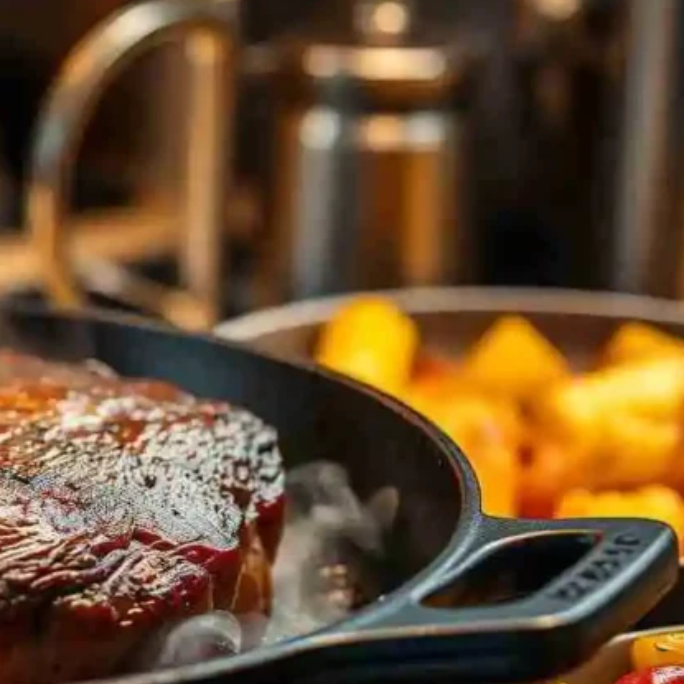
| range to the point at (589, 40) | 127 cm |
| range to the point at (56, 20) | 149 cm |
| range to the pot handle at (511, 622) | 64 cm |
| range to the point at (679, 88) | 121 cm |
